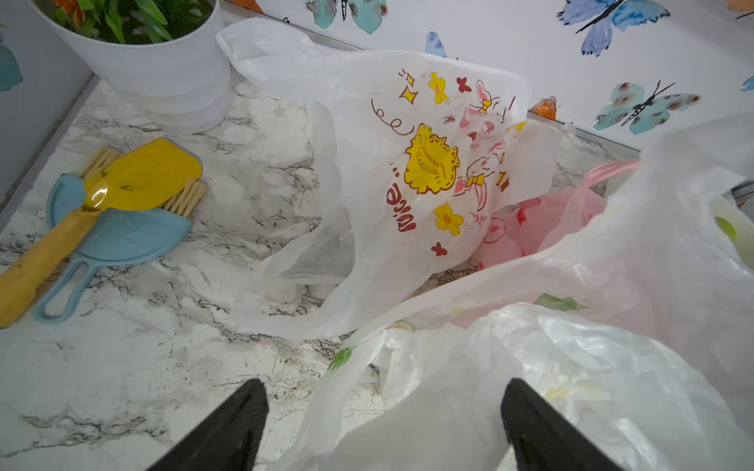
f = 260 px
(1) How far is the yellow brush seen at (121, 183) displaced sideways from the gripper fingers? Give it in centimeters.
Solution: For the yellow brush seen at (121, 183): 25.5 cm left.
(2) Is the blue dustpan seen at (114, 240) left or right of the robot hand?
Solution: Pretty sure it's left.
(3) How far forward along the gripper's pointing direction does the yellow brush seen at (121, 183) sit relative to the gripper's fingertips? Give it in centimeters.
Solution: Roughly 19.4 cm ahead of the tips.
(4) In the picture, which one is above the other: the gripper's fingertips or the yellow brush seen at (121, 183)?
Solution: In the picture, the yellow brush seen at (121, 183) is above the gripper's fingertips.
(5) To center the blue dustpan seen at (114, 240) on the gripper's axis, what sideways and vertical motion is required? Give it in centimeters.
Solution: Aligning the claw with the blue dustpan seen at (114, 240) in the gripper frame takes 25.4 cm left and 2.6 cm down.
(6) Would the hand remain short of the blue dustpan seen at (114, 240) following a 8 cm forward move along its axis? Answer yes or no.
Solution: yes
